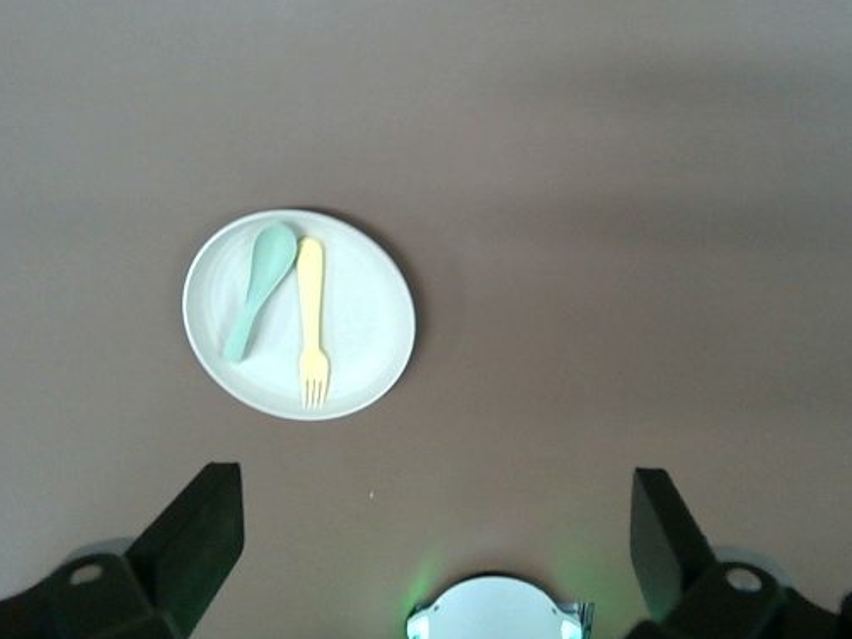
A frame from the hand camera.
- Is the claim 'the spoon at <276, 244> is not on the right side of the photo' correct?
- Yes
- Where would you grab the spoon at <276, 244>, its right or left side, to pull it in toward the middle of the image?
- Right
